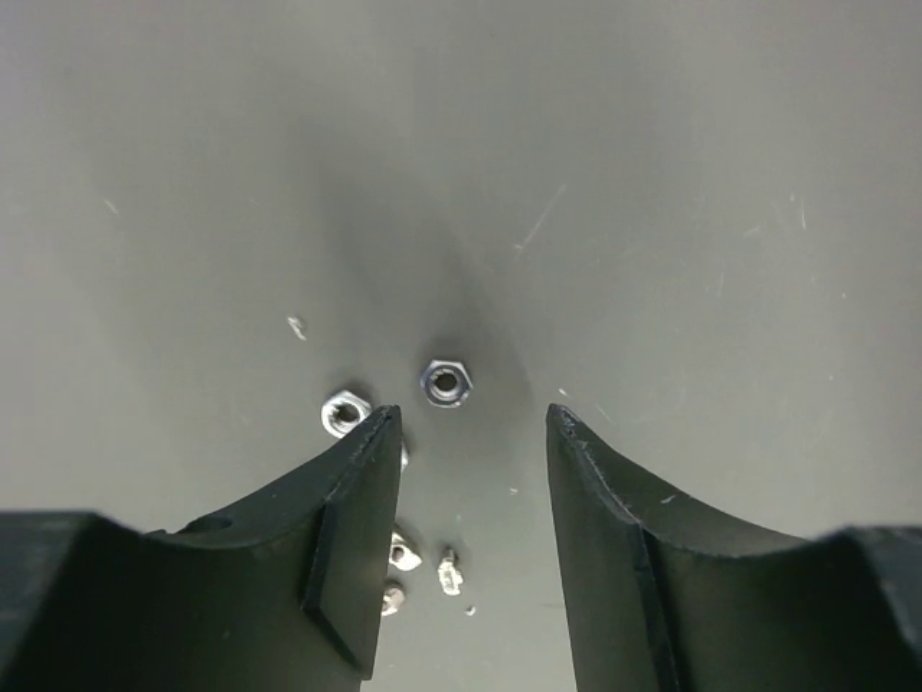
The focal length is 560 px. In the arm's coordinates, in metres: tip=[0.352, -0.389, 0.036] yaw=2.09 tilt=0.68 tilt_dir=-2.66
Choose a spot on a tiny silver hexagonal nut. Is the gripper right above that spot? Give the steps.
Tiny silver hexagonal nut: at (447, 382)
Spot straight below the gripper: (471, 402)
Gap right in the picture ≈ -0.007 m
Gap up in the picture ≈ 0.006 m
Picture right, in the arm's axes = (cos(yaw), sin(yaw)) = (cos(2.09), sin(2.09)) = (-0.496, 0.868)
Picture up, in the arm's axes = (-sin(yaw), cos(yaw)) = (-0.868, -0.496)
Move = gap right × picture right + gap up × picture up = -0.007 × (-0.496, 0.868) + 0.006 × (-0.868, -0.496) = (-0.002, -0.009) m
New position = tip + move = (0.352, -0.389) + (-0.002, -0.009) = (0.350, -0.398) m
Distance to move = √((-0.002)² + (-0.009)²) = 0.009 m
Lined up (within 0.02 m)? 0.009 < 0.02, so yes
